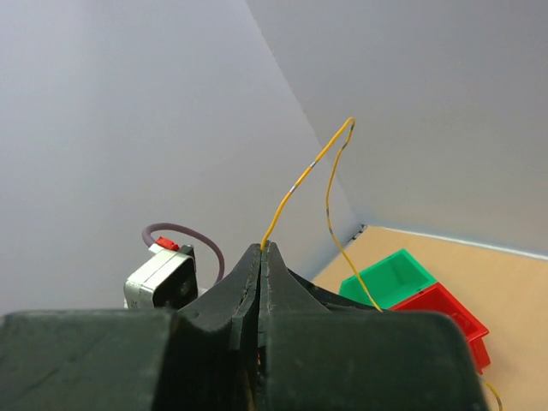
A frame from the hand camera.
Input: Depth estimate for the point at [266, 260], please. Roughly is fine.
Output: About 12 centimeters.
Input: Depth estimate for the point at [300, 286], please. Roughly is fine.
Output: About 9 centimeters.
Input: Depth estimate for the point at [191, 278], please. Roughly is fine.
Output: About 24 centimeters.
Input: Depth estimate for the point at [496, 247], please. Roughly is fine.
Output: About 66 centimeters.
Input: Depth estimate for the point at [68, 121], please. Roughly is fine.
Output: About 59 centimeters.
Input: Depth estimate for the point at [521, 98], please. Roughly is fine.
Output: About 47 centimeters.
